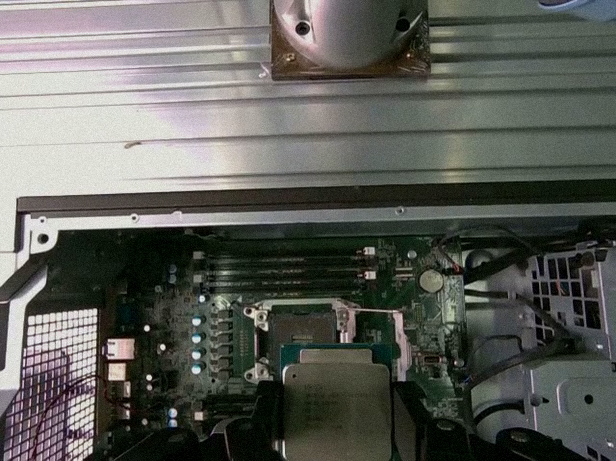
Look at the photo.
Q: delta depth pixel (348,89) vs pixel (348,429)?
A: It's 24.4 centimetres farther away.
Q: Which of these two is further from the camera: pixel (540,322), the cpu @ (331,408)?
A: Pixel (540,322), it's more distant.
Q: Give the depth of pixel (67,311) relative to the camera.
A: Depth: 27.0 centimetres.
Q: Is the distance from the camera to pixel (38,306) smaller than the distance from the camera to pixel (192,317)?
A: Yes.
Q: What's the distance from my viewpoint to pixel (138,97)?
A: Roughly 39.3 centimetres from the viewpoint.
